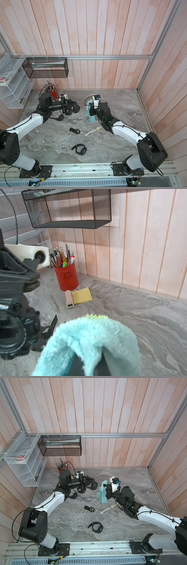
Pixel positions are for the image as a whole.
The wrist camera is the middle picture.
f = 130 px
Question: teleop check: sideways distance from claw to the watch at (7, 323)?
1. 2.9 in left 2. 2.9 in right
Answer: 1

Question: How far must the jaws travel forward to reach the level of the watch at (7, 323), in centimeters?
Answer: 1.8 cm

